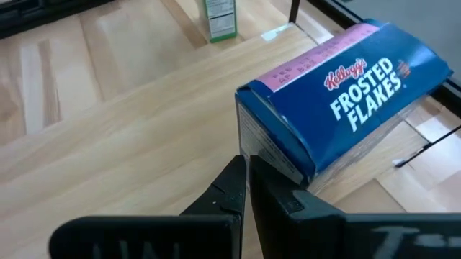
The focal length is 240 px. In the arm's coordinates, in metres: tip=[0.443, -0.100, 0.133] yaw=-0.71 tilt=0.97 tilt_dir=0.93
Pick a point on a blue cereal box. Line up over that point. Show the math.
Blue cereal box: at (338, 101)
Going straight down, the gripper lands at: (251, 169)
Gap right in the picture ≈ 0.032 m
Gap up in the picture ≈ 0.008 m
Picture right, in the arm's axes = (cos(yaw), sin(yaw)) = (cos(-0.71), sin(-0.71)) = (0.758, -0.652)
Picture up, in the arm's axes = (-sin(yaw), cos(yaw)) = (0.652, 0.758)
Move = gap right · picture right + gap up · picture up = 0.032 · (0.758, -0.652) + 0.008 · (0.652, 0.758) = (0.029, -0.015) m
Target = tip + move = (0.443, -0.100) + (0.029, -0.015) = (0.472, -0.115) m
Length of the move = √(0.029² + (-0.015)²) = 0.033 m
Lined up before moving (within 0.02 m)? 0.033 ≥ 0.02, so no
